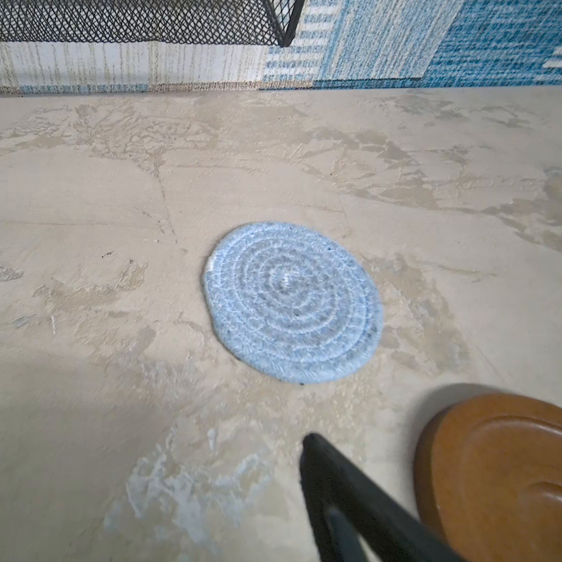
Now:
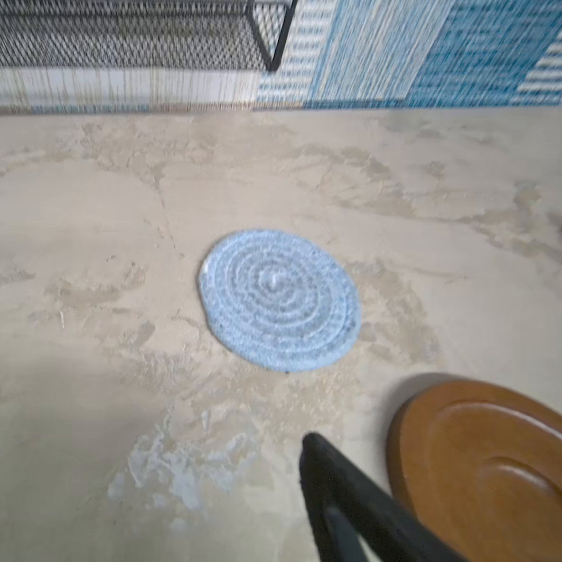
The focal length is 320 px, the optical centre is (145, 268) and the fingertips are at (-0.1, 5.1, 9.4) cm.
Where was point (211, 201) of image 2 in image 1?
[216, 190]
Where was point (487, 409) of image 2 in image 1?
[527, 427]
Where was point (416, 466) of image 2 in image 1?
[450, 494]
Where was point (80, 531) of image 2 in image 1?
out of view
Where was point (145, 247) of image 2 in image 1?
[144, 242]
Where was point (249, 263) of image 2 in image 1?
[258, 260]
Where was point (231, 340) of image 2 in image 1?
[240, 348]
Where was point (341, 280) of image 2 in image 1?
[360, 279]
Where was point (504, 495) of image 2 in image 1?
[549, 528]
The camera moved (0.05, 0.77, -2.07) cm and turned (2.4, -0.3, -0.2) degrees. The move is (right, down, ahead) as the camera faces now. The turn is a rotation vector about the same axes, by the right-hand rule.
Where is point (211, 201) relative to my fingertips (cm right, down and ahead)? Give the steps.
In image 1: (216, 190)
Lens distortion: small
With the camera's turn undone = (216, 190) rotated by (-2.4, 0.3, 0.2) degrees = (217, 204)
Parallax in x = 217 - 211 = 6 px, too small to triangulate
Estimated depth ≈ 28.3 cm
Right of the camera ≈ 5.9 cm
Down from the camera ≈ -5.6 cm
Offset = (right, down, depth) - fingertips = (5.9, -5.6, 28.3) - (-0.1, 5.1, 9.4) = (6.0, -10.7, 18.9) cm
Between the fingers? no
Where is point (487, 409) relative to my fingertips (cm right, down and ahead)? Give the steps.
In image 1: (527, 427)
Lens distortion: small
With the camera's turn undone = (527, 427) rotated by (-2.4, 0.3, 0.2) degrees = (539, 447)
Parallax in x = 539 - 487 = 52 px
Pixels from centre = 539 - 145 = 394 px
Depth = (focal length * move right - pixels from centre * move ahead) / parallax = (320 * 0.05 - 394 * (-2.07)) / 52 = (16 - (-815.58)) / 52 = 831.58 / 52 = 16.0 cm
Right of the camera ≈ 17.2 cm
Down from the camera ≈ 6.6 cm
Offset = (right, down, depth) - fingertips = (17.2, 6.6, 16.0) - (-0.1, 5.1, 9.4) = (17.3, 1.5, 6.6) cm
Between the fingers? no
